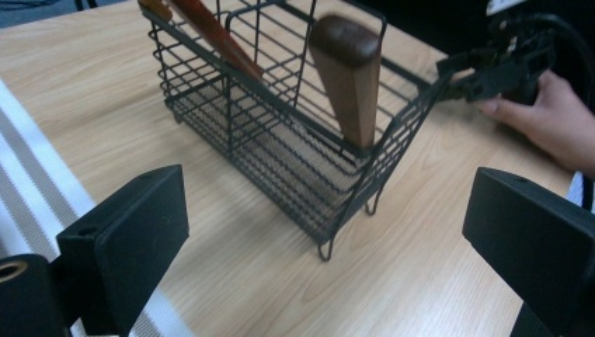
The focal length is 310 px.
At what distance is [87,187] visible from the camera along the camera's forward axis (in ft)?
0.829

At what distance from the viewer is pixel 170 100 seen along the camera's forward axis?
287 mm

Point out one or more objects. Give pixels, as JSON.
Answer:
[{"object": "rack", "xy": [281, 134]}]

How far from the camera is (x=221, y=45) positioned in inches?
6.01

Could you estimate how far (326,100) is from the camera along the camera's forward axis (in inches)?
14.33

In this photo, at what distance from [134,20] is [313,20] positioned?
32.9 centimetres

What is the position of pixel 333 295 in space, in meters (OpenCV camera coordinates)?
(0.026, 0.094, 0.225)

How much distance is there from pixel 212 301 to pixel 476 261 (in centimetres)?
21.7

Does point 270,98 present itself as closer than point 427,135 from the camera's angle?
Yes

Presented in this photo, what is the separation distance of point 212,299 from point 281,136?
0.168m

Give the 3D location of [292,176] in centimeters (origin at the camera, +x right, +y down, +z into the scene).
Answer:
(-0.5, 0.7, 28.7)

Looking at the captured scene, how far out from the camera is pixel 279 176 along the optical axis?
0.274 meters

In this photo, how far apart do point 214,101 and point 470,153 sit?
29.2cm

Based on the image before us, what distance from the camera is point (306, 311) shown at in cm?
21.6

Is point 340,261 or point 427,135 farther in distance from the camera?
point 427,135

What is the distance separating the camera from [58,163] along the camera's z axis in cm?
26.2

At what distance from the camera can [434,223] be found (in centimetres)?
27.6

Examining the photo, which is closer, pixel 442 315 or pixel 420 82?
pixel 420 82
